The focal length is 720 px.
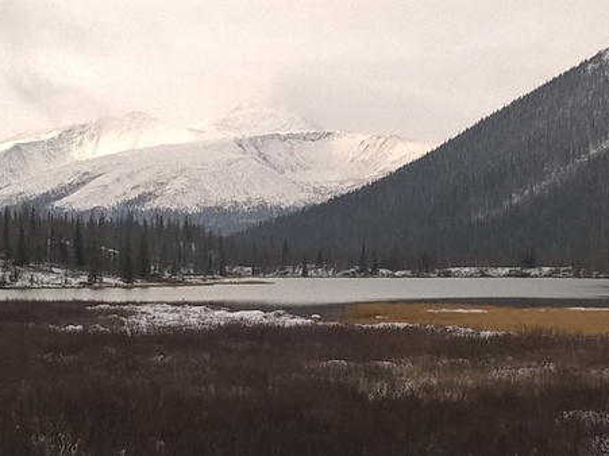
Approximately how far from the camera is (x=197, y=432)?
11496 millimetres

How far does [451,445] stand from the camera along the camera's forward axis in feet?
36.3

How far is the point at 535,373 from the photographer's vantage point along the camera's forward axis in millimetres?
21514

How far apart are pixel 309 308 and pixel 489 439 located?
6489 centimetres

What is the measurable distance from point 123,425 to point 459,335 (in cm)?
2710

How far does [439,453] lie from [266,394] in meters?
5.65

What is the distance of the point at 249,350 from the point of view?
28.3 m

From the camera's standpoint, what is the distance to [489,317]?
2254 inches

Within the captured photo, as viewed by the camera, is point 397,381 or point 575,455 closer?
point 575,455

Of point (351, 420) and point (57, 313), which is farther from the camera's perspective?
point (57, 313)

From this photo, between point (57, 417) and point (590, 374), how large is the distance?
50.8 ft

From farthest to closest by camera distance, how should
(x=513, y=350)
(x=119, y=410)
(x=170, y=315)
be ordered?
(x=170, y=315) → (x=513, y=350) → (x=119, y=410)

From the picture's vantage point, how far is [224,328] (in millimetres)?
37567

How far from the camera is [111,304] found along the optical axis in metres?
69.1

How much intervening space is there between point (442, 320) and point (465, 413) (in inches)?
1698

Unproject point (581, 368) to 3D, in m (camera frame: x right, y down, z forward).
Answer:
(8.96, 4.57, 23.43)

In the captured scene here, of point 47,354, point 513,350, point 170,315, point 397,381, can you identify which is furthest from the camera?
point 170,315

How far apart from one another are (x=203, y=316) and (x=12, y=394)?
3494cm

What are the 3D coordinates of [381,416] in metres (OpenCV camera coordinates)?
(1.41, 3.44, 13.20)

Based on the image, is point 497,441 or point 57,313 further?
point 57,313

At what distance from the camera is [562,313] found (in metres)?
61.1

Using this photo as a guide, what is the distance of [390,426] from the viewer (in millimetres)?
12306

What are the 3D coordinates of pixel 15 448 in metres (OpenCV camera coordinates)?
(-4.09, 3.13, 10.21)
